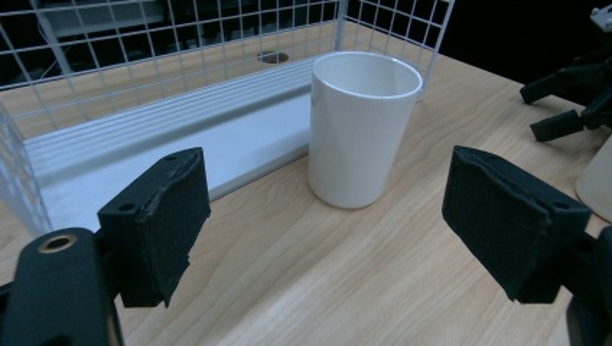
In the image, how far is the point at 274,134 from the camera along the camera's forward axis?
296 mm

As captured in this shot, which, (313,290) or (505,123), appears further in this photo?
(505,123)

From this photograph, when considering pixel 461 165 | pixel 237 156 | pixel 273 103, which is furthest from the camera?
pixel 273 103

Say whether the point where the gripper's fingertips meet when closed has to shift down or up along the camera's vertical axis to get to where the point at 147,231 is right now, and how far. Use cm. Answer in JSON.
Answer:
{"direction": "down", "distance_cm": 1.8}

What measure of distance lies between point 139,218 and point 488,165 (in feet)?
0.290

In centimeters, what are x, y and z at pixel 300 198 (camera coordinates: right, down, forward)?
(-0.4, 2.0, 25.8)

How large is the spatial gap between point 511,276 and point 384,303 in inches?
5.22

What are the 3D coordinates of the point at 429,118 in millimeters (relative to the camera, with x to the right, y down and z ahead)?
(146, -65, 370)

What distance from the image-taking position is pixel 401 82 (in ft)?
0.737

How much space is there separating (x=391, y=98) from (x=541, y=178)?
221 mm

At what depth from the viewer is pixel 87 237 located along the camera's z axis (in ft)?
0.221

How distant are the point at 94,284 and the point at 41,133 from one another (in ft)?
1.066

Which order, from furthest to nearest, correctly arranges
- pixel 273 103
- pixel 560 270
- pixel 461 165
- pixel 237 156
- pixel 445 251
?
pixel 273 103, pixel 237 156, pixel 445 251, pixel 461 165, pixel 560 270

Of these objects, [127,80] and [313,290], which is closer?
[313,290]

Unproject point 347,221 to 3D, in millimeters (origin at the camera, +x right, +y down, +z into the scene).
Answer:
(32, 37, 243)

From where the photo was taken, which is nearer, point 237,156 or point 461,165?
point 461,165

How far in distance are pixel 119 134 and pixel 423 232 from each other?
0.273 metres

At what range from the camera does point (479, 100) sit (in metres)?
0.420

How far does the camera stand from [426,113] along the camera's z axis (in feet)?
1.252

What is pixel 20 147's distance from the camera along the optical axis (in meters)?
0.252

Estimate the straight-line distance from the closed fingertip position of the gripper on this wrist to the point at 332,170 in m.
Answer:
0.121

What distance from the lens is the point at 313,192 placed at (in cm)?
26.4

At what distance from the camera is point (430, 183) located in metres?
0.283

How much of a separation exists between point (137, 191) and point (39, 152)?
0.253 m

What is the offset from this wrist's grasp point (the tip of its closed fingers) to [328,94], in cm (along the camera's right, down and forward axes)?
(0.9, -4.4, 8.5)

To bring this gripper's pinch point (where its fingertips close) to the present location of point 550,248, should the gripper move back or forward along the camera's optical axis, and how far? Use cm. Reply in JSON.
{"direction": "back", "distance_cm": 4.1}

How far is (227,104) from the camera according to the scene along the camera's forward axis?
0.330 m
